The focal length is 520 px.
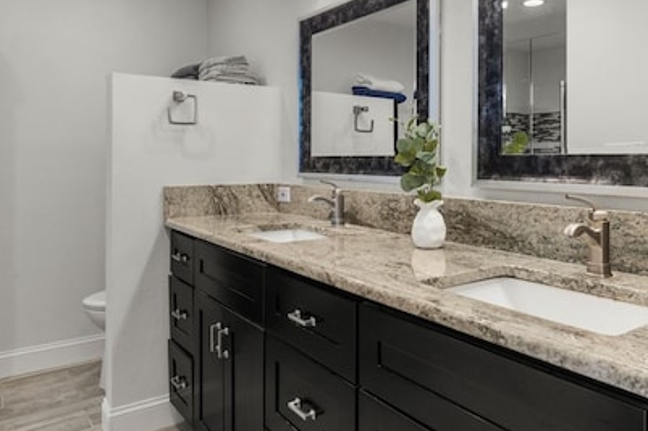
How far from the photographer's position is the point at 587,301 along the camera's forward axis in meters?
1.21

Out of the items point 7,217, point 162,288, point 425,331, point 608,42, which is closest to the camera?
point 425,331

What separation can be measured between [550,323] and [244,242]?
112 centimetres

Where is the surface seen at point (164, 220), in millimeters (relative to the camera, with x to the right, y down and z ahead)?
(-761, 14, 2590)

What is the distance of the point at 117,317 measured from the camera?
8.32 feet

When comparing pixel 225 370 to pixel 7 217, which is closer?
pixel 225 370

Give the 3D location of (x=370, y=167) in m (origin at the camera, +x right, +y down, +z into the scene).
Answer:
(0.21, -0.21, 2.23)

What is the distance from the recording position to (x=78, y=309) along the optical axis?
11.2 ft

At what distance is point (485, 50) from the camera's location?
1627 mm

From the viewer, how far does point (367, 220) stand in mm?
2205

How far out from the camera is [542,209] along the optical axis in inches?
57.3

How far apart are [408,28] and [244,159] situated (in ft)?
4.00

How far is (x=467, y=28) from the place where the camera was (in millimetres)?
1703

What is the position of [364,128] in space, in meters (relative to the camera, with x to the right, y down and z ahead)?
(0.18, -0.39, 2.26)

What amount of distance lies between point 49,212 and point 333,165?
1882mm

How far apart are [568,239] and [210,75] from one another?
206cm

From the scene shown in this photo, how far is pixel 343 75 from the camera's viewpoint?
236 cm

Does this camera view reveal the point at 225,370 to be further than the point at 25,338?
No

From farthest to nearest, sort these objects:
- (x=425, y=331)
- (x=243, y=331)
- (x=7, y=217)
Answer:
(x=7, y=217) → (x=243, y=331) → (x=425, y=331)

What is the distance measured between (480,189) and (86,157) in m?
2.59

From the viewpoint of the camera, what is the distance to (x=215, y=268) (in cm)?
206

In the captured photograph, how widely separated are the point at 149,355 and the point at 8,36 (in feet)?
6.61

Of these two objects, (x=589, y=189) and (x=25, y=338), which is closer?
(x=589, y=189)
